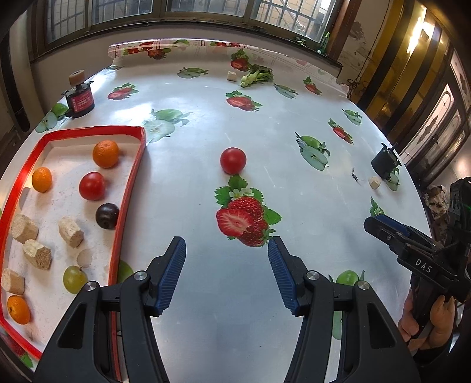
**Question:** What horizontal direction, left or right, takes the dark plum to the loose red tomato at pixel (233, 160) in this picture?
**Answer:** right

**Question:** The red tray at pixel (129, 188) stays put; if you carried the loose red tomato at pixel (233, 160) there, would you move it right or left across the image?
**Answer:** left

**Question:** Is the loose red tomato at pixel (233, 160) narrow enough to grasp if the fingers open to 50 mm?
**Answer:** yes

